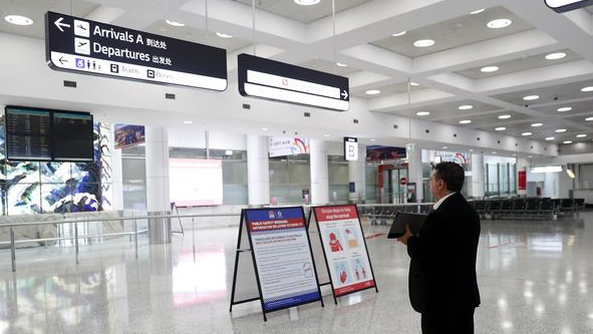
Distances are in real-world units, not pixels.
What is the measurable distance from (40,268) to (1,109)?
325 centimetres

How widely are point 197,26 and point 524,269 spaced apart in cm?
667

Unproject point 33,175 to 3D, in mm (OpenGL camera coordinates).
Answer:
(-10379, -319, -18511)

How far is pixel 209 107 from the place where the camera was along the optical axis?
36.0 feet

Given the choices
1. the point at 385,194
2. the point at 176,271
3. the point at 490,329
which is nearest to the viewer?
the point at 490,329

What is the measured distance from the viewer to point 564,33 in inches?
313

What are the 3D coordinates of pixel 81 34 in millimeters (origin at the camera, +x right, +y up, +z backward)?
(-2289, 1411, -5018)

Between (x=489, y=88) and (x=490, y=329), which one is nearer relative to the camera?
(x=490, y=329)

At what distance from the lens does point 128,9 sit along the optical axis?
6.54 meters

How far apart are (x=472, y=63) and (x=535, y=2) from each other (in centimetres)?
340

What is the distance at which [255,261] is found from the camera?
5.36m

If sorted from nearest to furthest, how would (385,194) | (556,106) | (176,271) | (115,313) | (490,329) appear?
(490,329) → (115,313) → (176,271) → (556,106) → (385,194)

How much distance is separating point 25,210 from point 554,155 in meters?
29.5

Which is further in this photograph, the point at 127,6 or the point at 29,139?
the point at 29,139

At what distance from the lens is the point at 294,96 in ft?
21.4

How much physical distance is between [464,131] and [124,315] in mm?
18048

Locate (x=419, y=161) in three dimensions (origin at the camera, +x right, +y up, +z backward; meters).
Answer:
(5.79, 0.23, -22.09)

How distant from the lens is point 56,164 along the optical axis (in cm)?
1924

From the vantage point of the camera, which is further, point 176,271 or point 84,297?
point 176,271

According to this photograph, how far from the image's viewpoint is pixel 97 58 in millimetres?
5105

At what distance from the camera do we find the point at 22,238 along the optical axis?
13.8 m

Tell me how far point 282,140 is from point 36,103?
43.0 feet

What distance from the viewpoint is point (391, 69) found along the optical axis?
10228mm
